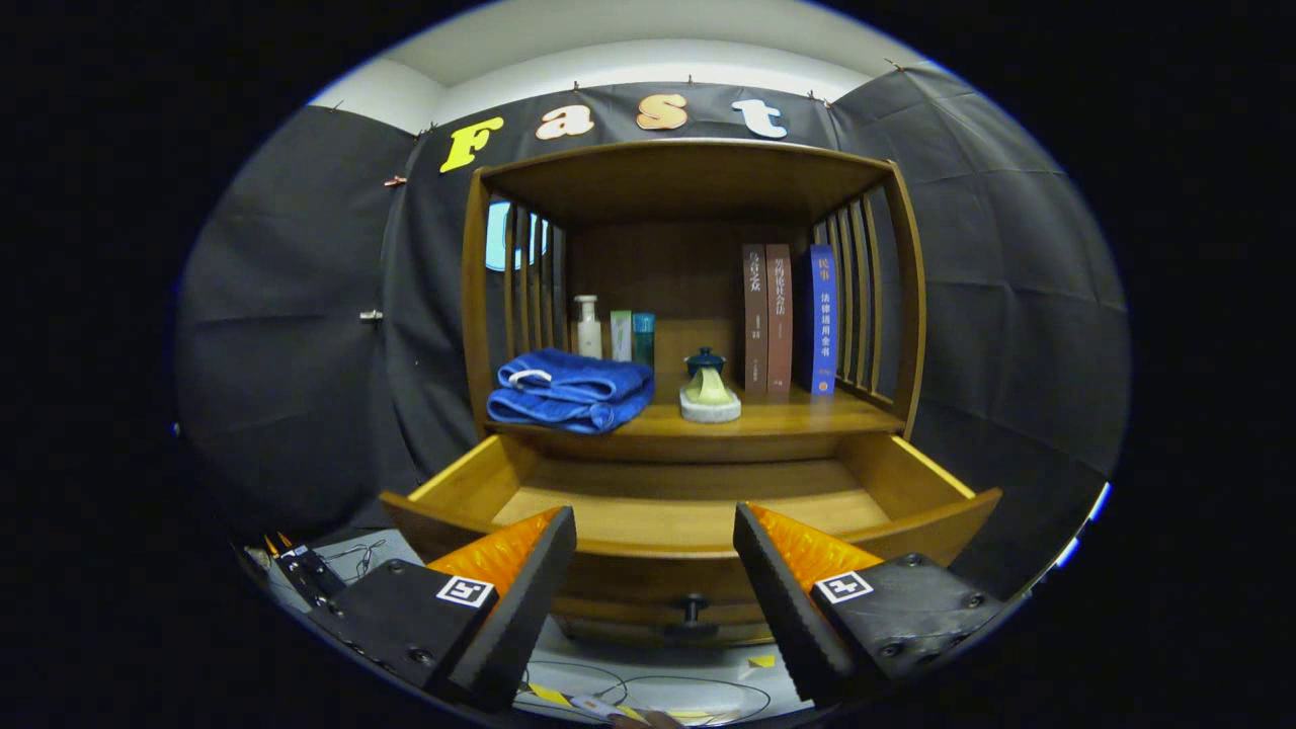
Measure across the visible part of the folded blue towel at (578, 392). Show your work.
True span ≈ 20.2 cm
Edge pixels: (497, 381), (650, 402)
Span in the image = sqrt((650 - 497)^2 + (402 - 381)^2) = 154 px
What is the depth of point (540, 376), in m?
0.382
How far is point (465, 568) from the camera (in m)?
0.076
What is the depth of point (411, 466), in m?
1.062
